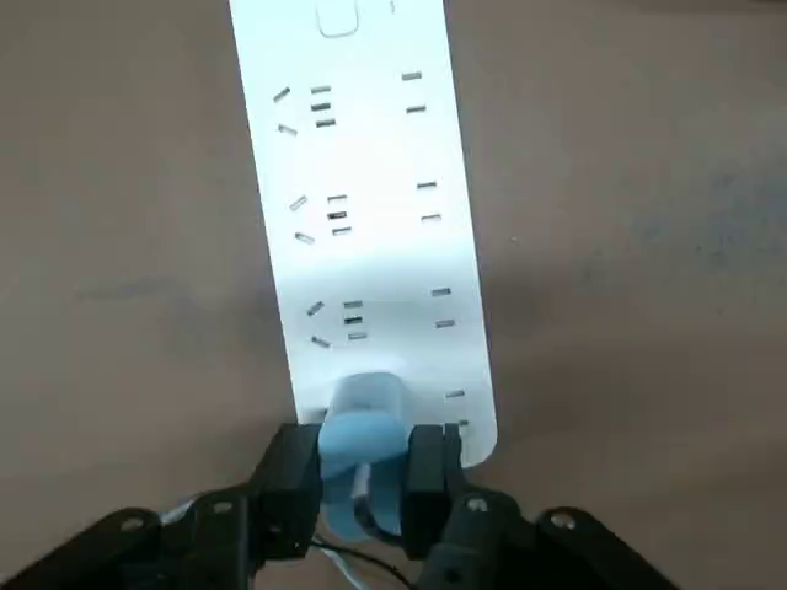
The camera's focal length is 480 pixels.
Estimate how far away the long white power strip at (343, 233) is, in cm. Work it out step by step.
Real span ≈ 8.0 cm
Edge pixels: (269, 243), (470, 217)
Span in pixels = √((470 - 269)² + (243 - 217)²) = 203 px
Depth = focal length × real span / span in pixels = 480 × 8.0 / 203 = 18.9 cm
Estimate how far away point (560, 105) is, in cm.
20.4
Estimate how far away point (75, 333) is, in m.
0.213
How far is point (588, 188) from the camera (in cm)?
20.7
